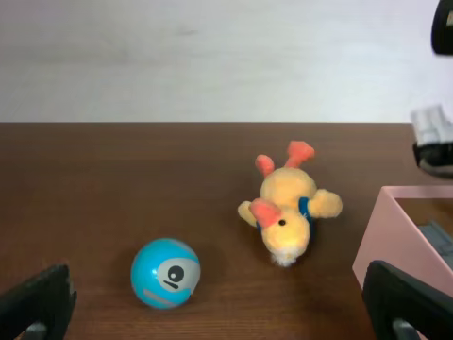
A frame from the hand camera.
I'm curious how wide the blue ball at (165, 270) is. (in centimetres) 5.5 centimetres
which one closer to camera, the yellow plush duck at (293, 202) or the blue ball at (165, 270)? the blue ball
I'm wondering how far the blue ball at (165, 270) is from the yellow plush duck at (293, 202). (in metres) 0.155 metres
